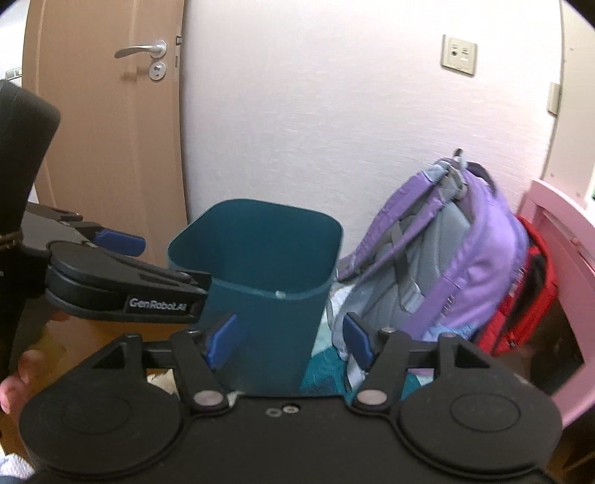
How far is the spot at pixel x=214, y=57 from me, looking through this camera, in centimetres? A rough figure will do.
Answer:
59 cm
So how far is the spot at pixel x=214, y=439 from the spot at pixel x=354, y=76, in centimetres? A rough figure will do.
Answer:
67 cm
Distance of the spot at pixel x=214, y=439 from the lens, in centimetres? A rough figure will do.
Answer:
4 cm
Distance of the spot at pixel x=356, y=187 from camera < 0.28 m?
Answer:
no
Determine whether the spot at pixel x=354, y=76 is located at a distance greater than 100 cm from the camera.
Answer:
no
